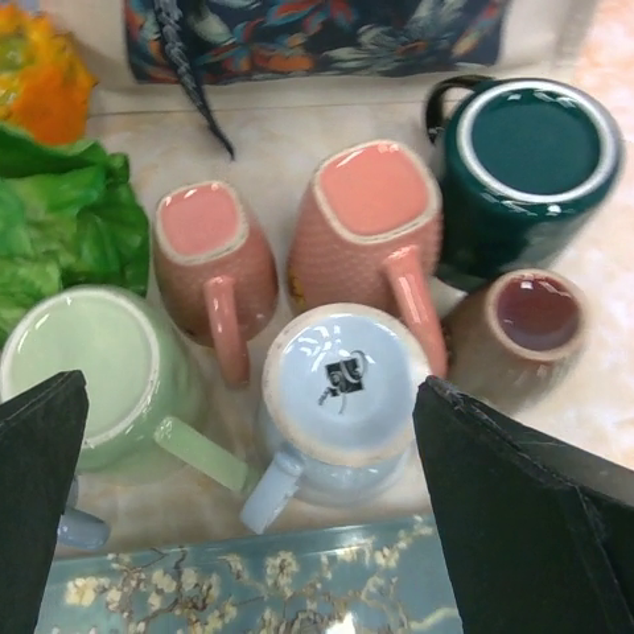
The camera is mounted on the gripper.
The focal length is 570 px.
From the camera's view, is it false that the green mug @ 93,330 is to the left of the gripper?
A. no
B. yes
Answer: A
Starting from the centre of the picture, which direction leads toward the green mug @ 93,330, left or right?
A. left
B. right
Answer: A
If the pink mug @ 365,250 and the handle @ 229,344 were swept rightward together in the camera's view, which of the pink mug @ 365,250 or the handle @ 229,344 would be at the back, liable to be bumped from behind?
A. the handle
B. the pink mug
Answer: A
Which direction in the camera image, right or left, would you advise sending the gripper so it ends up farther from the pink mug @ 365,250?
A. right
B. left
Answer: B
